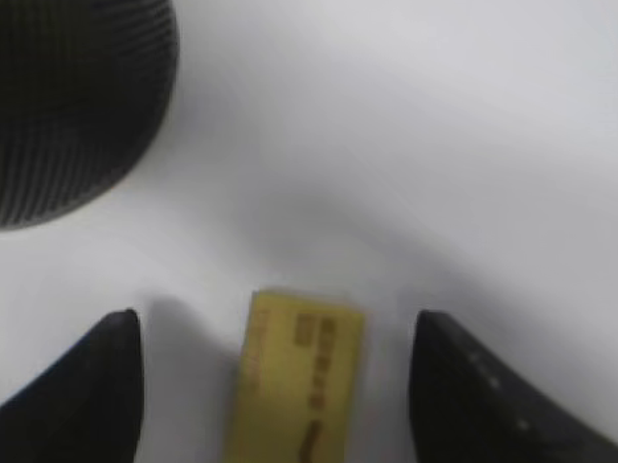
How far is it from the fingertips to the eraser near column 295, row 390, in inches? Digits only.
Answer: 0.3
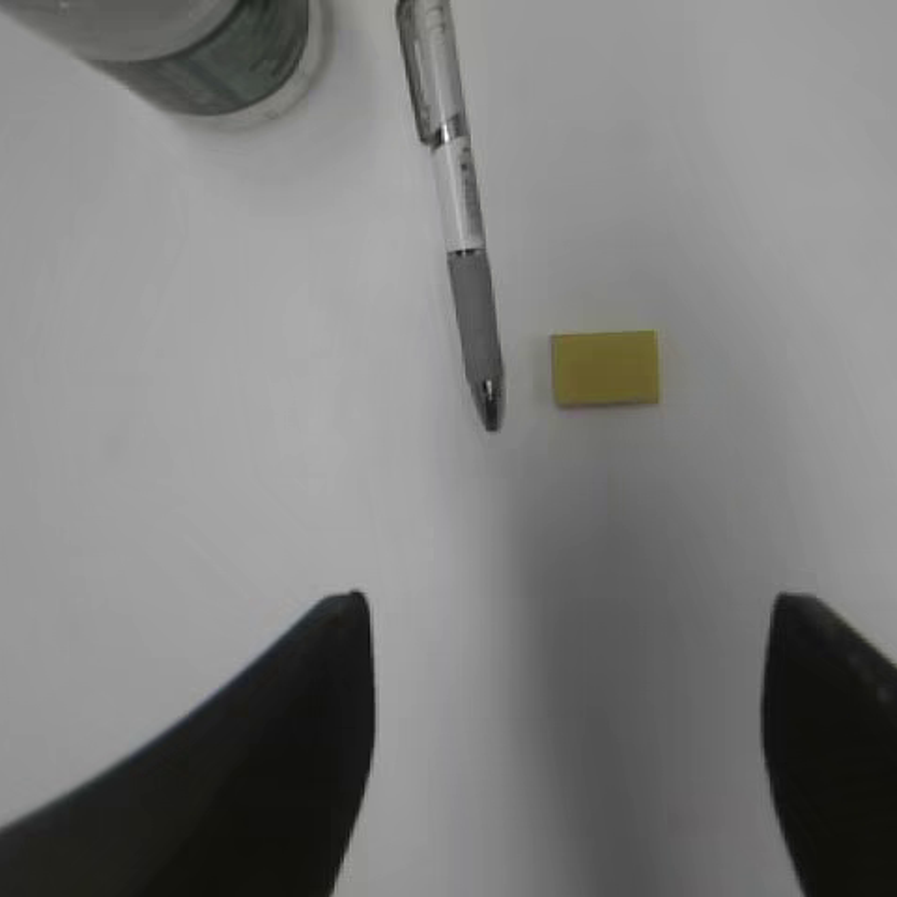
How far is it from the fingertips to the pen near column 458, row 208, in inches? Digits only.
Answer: 7.0
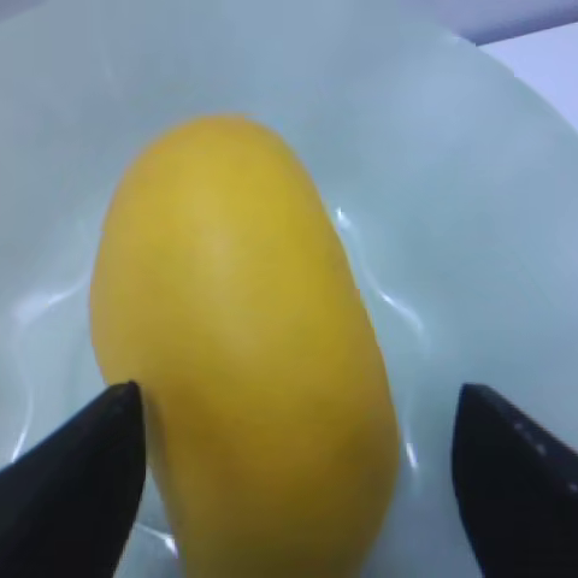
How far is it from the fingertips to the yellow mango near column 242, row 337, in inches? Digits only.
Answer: 0.9
